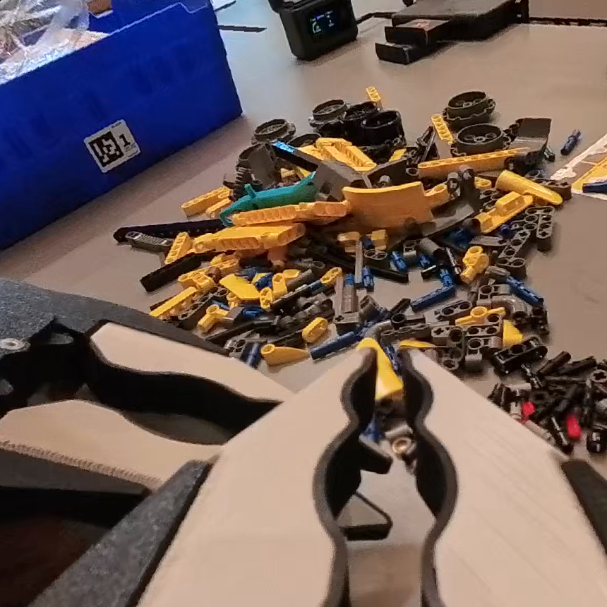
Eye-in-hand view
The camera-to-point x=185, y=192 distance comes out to 521 mm.
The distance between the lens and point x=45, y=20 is 536 mm.
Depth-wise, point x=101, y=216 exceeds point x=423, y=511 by 348 mm.
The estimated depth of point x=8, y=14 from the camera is 545 mm.
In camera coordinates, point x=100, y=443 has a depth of 146 mm.
